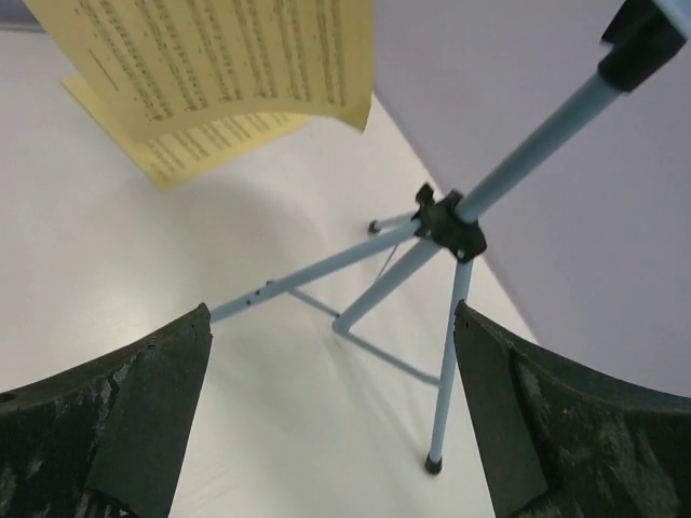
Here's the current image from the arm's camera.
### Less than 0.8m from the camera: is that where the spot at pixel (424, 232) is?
Yes.

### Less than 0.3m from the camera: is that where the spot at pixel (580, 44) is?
No.

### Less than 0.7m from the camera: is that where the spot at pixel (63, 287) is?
Yes.

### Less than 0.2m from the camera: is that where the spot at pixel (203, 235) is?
No.

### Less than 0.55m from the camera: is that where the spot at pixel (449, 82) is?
No.

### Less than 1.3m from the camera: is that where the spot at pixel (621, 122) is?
Yes.

